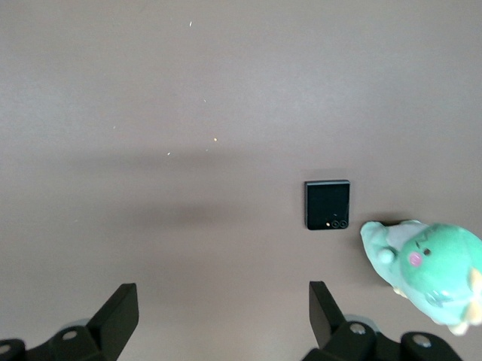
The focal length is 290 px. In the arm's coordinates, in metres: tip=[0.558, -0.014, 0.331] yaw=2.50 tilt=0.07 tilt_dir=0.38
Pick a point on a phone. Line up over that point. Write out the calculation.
Phone: pixel (327, 204)
Spot straight below the gripper: (241, 182)
Offset right in the picture ≈ 0.142 m
Offset up in the picture ≈ -0.040 m
Picture right, in the arm's axes = (cos(yaw), sin(yaw)) = (cos(2.50), sin(2.50)) = (-0.801, 0.598)
Picture up, in the arm's axes = (-sin(yaw), cos(yaw)) = (-0.598, -0.801)
Move = offset right × picture right + offset up × picture up = 0.142 × (-0.801, 0.598) + (-0.040) × (-0.598, -0.801) = (-0.090, 0.117) m
Goal = tip + move = (0.558, -0.014) + (-0.090, 0.117) = (0.468, 0.103) m
Distance to move = √((-0.090)² + 0.117²) = 0.148 m
Lined up to begin with (within 0.02 m)? 0.148 ≥ 0.02, so no
